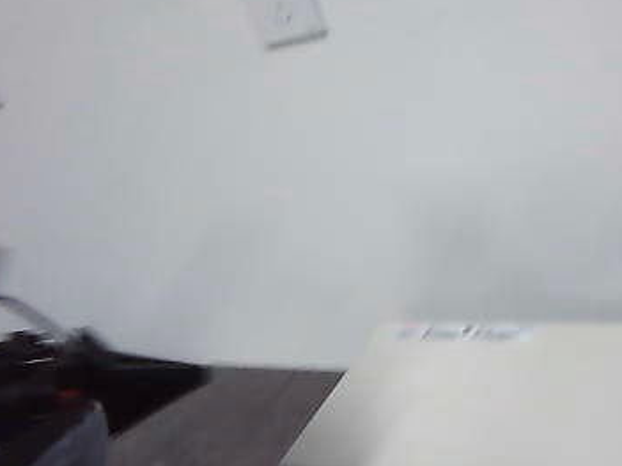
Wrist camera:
How much is the distance from the spot at (229, 46) to the spot at (397, 245), in centimeters? A rough figure will do. Answer in a sentence. The 3D distance between the spot at (229, 46) and the spot at (397, 245) comes to 30 cm.
How much is the distance from the spot at (77, 155) to the spot at (215, 302), in centimeters? A rough figure will do. Answer in a sentence. The 3D distance between the spot at (77, 155) and the spot at (215, 302) comes to 28 cm.
How much is the distance from the spot at (192, 13) to the spot at (378, 4), in centimeters? A rough figure will do. Answer in a sentence. The 3D distance between the spot at (192, 13) and the spot at (378, 4) comes to 24 cm.
I'd like to know which is nearer the camera: the spot at (192, 13) or the spot at (77, 155). Answer in a sentence. From the camera's viewpoint, the closer of the spot at (192, 13) and the spot at (77, 155) is the spot at (192, 13).
how far away is the spot at (229, 46) from the camera in this shot
Measure in centimeters. A rough figure will do. Answer in a sentence. The camera is separated from the spot at (229, 46) by 95 cm.
